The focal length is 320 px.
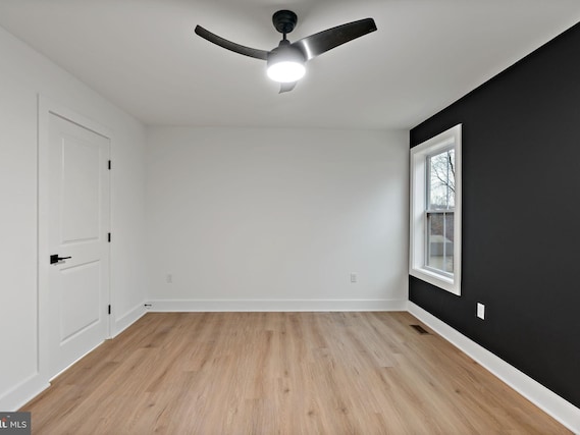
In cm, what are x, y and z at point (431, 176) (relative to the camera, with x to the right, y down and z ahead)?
(185, -53, 419)

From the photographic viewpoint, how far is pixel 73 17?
190cm

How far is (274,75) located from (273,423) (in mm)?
2187

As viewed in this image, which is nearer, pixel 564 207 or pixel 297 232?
pixel 564 207

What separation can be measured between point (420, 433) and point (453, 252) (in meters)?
2.10

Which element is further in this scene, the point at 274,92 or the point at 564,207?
the point at 274,92

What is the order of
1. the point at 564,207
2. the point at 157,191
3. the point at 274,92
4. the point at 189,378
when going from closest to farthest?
the point at 564,207, the point at 189,378, the point at 274,92, the point at 157,191

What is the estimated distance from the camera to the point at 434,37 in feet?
6.94

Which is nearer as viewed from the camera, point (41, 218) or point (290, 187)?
point (41, 218)

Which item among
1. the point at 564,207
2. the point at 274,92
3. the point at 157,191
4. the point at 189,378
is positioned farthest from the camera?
the point at 157,191

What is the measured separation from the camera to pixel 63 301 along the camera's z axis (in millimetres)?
2646

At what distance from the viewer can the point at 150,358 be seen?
2.90m

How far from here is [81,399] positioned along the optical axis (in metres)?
2.23

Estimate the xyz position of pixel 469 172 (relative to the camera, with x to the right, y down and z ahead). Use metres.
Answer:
(1.71, -0.43, 3.07)

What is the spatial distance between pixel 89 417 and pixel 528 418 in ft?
9.29

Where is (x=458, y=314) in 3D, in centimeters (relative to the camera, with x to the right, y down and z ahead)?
(169, 97, 323)

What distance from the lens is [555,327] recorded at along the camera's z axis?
2.13 meters

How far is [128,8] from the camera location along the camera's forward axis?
5.96 feet

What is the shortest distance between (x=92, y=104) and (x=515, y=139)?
3702 millimetres

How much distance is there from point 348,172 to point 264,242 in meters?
1.51

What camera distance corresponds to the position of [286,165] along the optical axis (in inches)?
173

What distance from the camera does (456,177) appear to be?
10.7 ft

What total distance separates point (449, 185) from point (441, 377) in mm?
2094
